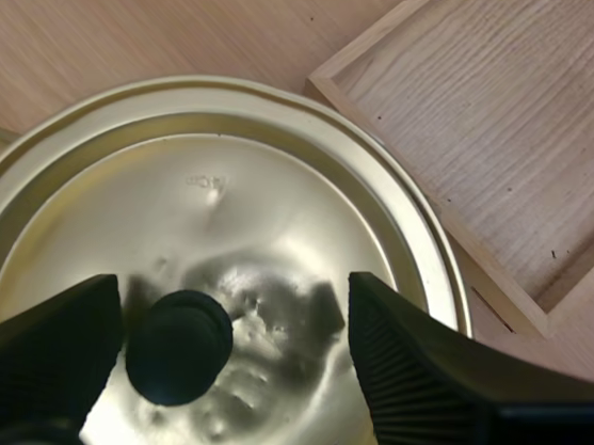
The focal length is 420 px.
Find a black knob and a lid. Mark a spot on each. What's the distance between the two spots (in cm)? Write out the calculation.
Black knob: at (179, 348), depth ≈ 9.5 cm
Lid: at (236, 191), depth ≈ 13.9 cm
Offset across the image ≈ 3.6 cm
Depth offset = 13.9 - 9.5 = 4.4 cm
Total distance = sqrt(offset across the image^2 + depth offset^2) = sqrt(3.6^2 + 4.4^2) = 5.7 cm
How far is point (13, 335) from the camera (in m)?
0.076
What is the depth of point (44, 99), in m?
0.214
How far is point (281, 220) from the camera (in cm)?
13.7
